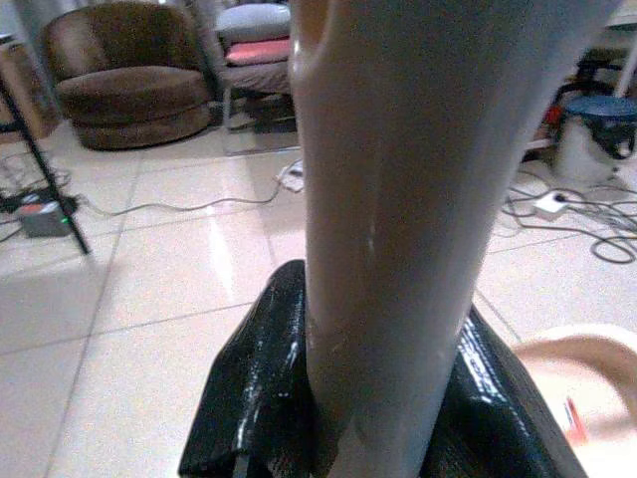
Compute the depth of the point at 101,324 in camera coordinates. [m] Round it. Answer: 1.05 m.
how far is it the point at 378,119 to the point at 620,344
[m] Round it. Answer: 0.68 m.
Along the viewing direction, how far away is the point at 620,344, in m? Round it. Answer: 0.56 m.
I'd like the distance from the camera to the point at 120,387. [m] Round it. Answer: 0.90 m.
